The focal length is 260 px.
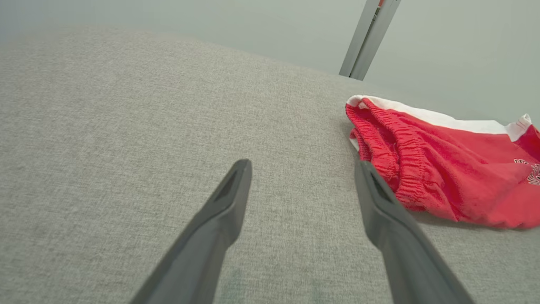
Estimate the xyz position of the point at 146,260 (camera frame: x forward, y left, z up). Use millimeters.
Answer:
(147, 68, -60)

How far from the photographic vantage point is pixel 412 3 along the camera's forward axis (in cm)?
58.0

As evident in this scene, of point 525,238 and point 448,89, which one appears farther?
point 448,89

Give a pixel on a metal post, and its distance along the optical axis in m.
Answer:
(377, 27), 0.625 m

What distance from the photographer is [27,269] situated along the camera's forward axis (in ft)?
0.44

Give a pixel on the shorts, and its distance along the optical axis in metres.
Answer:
(464, 179), 0.195 metres

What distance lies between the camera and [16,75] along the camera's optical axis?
24.8 cm

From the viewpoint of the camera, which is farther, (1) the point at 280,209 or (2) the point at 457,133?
(2) the point at 457,133

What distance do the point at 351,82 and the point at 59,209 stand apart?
37.0cm

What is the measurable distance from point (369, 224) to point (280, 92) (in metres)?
0.24

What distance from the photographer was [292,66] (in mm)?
381

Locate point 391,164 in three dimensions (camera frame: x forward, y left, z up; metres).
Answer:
(0.201, -0.100, -0.010)

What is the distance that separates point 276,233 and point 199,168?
3.00 inches

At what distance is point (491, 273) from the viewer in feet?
0.57

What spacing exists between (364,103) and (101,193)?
22.8 cm

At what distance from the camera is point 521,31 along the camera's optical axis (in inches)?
22.91

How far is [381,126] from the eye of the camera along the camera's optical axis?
0.770ft

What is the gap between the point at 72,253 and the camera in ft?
0.47

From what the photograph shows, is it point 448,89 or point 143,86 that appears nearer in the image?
point 143,86
